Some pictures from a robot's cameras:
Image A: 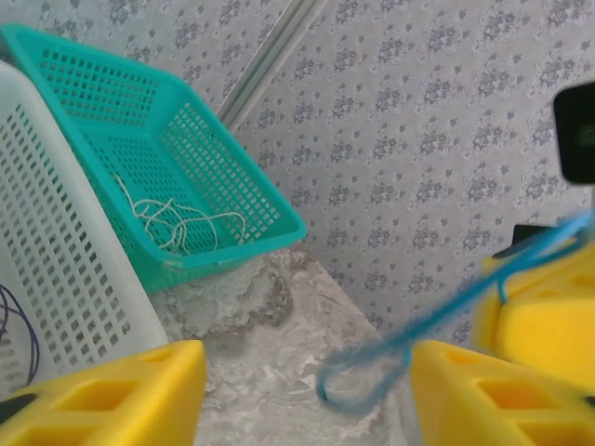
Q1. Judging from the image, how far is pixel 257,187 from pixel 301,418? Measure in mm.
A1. 308 mm

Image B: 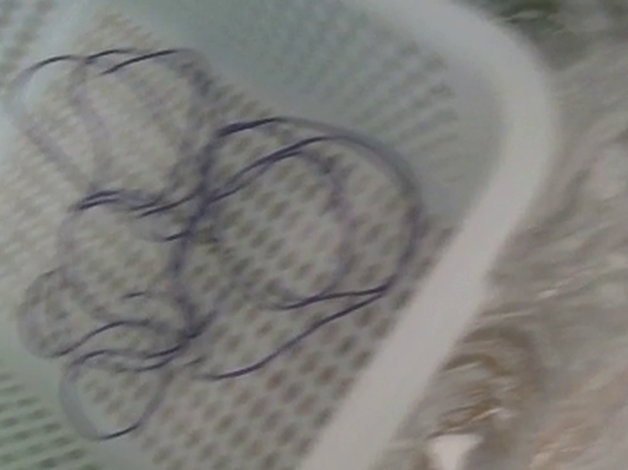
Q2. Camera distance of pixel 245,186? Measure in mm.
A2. 327 mm

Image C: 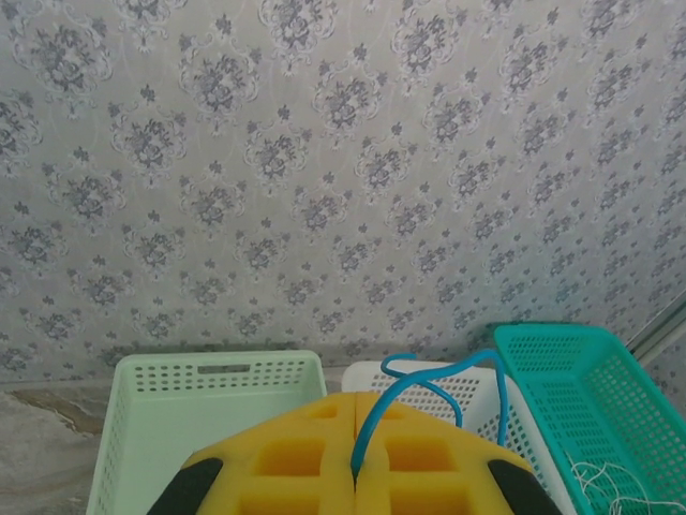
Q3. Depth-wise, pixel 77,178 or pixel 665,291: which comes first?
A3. pixel 77,178

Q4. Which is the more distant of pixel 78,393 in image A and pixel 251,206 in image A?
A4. pixel 251,206 in image A

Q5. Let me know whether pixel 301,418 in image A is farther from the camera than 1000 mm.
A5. no

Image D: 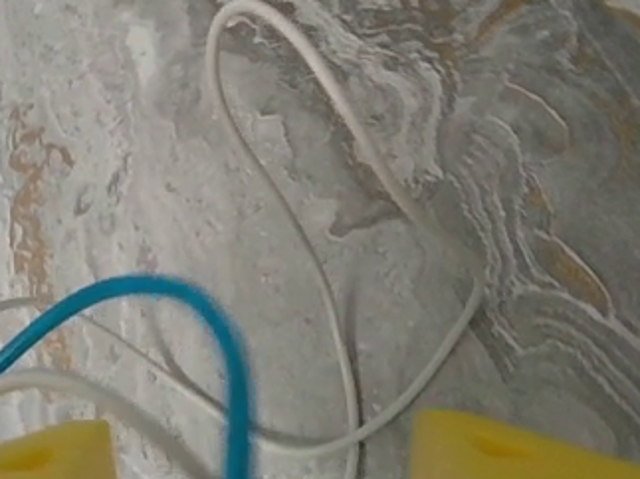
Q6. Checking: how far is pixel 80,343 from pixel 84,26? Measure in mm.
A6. 79 mm

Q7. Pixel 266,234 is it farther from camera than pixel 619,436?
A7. yes

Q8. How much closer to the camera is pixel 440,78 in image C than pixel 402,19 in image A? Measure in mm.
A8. 234 mm

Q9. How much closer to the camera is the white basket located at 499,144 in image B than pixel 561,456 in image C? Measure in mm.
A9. 357 mm

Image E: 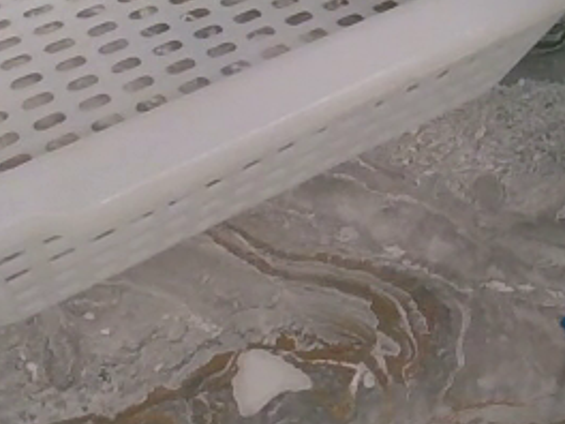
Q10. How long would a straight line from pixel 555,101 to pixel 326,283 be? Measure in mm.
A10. 111 mm

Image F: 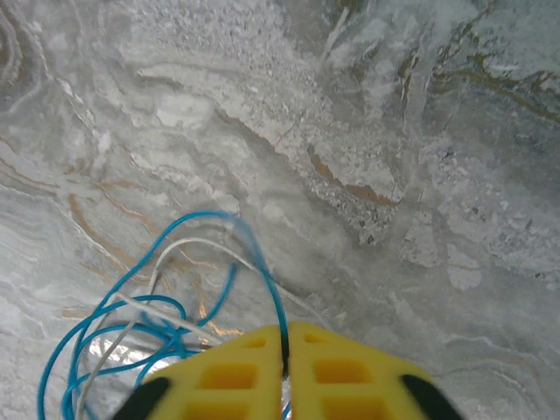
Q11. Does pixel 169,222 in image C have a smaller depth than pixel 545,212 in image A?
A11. yes

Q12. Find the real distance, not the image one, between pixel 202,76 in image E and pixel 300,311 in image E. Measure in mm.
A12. 90 mm

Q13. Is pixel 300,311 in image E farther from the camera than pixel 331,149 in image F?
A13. yes

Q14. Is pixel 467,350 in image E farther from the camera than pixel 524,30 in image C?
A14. no

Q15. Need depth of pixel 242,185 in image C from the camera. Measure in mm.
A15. 433 mm

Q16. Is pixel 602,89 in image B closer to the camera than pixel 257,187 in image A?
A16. yes

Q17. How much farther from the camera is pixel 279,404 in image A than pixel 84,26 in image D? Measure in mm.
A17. 218 mm

